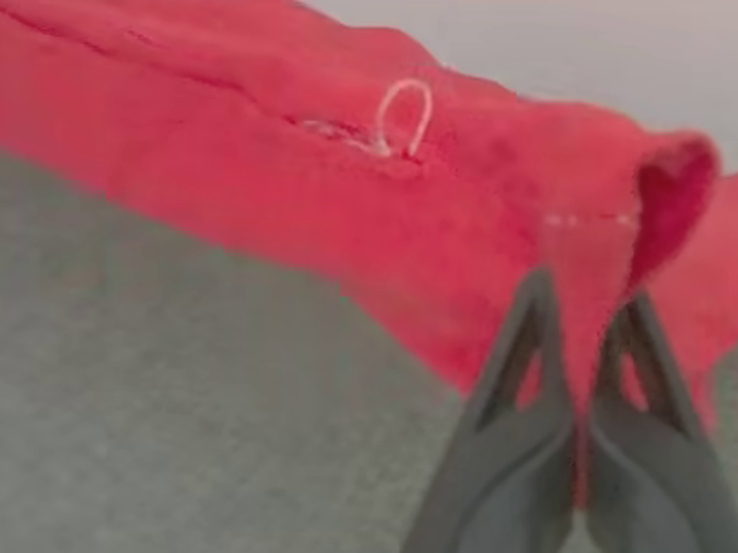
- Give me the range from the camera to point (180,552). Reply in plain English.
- Measured from the camera, point (180,552) is 19.2 cm away.
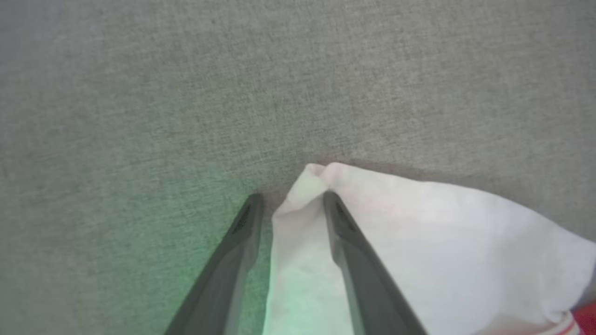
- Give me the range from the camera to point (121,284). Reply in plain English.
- Measured from the camera, point (121,284) is 9.0 cm away.
